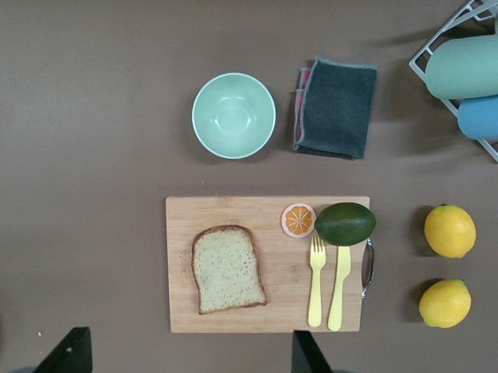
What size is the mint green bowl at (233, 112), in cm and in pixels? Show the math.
Real span: about 12.2 cm
Edges: (233, 72), (233, 158)
Apparent span = 158 - 72 = 86 px
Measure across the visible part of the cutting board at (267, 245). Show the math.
Real span: about 23.7 cm
Edges: (267, 197), (268, 332)
Apparent span = sqrt((268 - 267)^2 + (332 - 197)^2) = 135 px
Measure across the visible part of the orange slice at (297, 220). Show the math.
Real span: about 5.5 cm
Edges: (295, 237), (300, 203)
Apparent span = sqrt((300 - 295)^2 + (237 - 203)^2) = 34 px
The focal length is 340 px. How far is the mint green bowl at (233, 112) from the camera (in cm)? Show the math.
Depth = focal length * real span / apparent span = 340 * 12.2 / 86 = 48.2 cm
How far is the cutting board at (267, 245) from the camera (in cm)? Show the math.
Depth = focal length * real span / apparent span = 340 * 23.7 / 135 = 59.7 cm
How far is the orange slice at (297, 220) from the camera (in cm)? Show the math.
Depth = focal length * real span / apparent span = 340 * 5.5 / 34 = 55.0 cm
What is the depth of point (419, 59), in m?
0.518
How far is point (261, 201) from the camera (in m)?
0.551
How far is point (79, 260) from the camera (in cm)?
58.7
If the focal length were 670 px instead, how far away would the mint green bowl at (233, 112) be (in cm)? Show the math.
Depth = focal length * real span / apparent span = 670 * 12.2 / 86 = 95.0 cm
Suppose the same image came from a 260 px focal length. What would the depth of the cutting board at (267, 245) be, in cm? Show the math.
Depth = focal length * real span / apparent span = 260 * 23.7 / 135 = 45.6 cm
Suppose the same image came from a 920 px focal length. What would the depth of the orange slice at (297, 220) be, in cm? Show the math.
Depth = focal length * real span / apparent span = 920 * 5.5 / 34 = 148.8 cm
